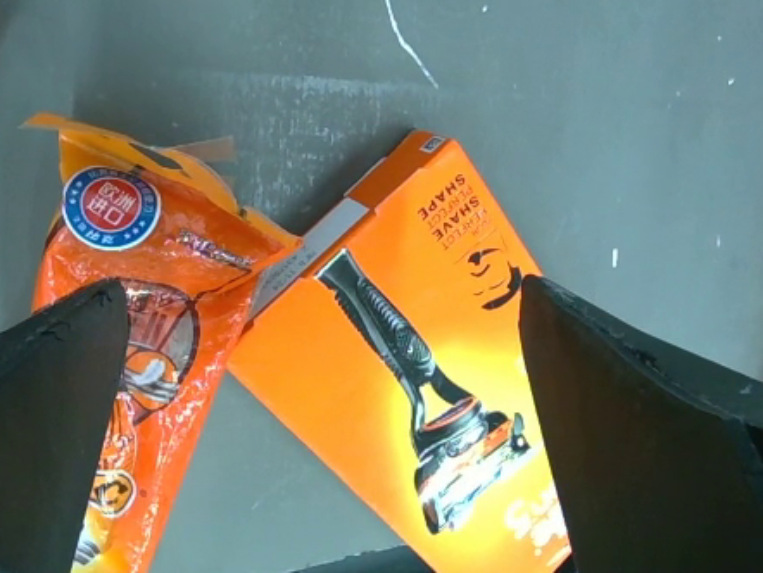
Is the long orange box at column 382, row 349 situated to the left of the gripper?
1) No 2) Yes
1) No
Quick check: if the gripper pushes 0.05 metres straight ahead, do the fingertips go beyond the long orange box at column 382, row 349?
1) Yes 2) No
1) Yes
